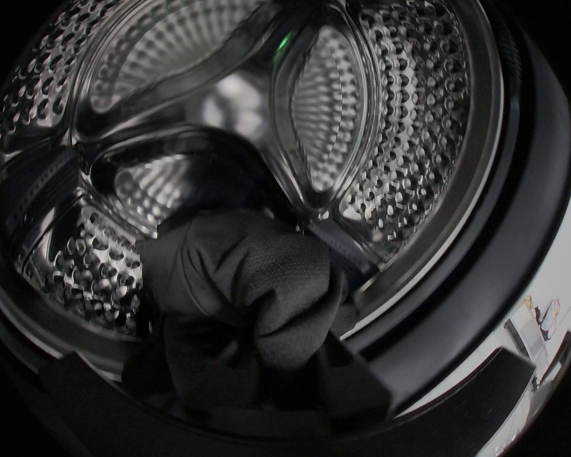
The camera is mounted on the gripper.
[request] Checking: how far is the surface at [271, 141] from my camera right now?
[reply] 19.1 cm
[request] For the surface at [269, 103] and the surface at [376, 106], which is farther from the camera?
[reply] the surface at [376, 106]
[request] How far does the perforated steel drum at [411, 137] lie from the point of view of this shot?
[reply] 17.1 cm
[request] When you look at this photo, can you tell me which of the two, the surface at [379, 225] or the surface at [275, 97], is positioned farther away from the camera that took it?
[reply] the surface at [379, 225]
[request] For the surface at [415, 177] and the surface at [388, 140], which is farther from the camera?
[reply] the surface at [388, 140]
